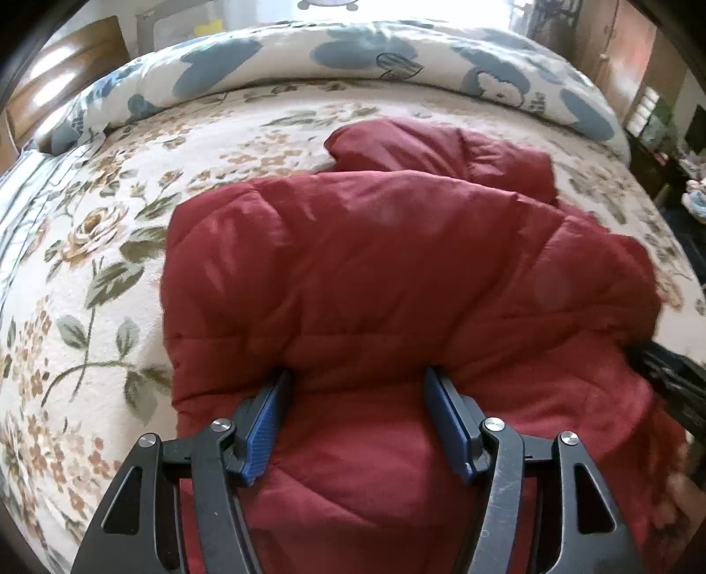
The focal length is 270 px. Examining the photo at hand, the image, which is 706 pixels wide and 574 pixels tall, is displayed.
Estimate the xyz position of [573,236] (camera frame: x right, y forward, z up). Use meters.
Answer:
(0.099, 0.095, 0.029)

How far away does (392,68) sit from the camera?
364 millimetres

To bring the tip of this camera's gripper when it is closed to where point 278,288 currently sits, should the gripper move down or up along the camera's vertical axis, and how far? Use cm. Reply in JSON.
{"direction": "up", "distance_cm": 3.9}

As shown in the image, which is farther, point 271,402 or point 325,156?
point 325,156

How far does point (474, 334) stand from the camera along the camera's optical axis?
0.327 feet

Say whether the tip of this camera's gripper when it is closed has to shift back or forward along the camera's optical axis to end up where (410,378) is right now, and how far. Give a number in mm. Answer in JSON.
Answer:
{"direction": "back", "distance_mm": 23}

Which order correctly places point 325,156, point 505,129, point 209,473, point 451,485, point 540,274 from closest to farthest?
point 209,473 → point 451,485 → point 540,274 → point 325,156 → point 505,129

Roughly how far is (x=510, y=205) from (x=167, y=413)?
0.211 metres

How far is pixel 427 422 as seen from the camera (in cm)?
9.4

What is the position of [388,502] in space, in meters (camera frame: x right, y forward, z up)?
(0.010, 0.071, -0.065)

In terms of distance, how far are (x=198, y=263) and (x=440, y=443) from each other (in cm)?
11.3

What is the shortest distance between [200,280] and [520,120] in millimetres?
559

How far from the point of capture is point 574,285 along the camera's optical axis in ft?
0.309

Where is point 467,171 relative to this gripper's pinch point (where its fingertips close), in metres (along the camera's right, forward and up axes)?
(0.087, 0.058, 0.135)

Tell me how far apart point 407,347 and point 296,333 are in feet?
0.135

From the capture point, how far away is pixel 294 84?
36.9cm

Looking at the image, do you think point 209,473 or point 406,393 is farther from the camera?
point 406,393

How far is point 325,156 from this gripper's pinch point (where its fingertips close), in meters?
0.199

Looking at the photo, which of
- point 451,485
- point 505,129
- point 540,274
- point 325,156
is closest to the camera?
point 451,485

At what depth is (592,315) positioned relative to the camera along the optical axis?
0.318ft

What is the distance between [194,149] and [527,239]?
13.20 inches

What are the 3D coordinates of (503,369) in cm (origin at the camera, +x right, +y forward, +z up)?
(6.1, 10.0, -2.9)

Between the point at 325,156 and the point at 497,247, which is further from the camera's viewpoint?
the point at 325,156

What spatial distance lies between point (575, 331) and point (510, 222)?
0.060 metres

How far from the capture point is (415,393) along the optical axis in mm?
105

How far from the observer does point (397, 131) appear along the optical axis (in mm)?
183

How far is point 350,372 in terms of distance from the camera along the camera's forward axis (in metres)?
0.103
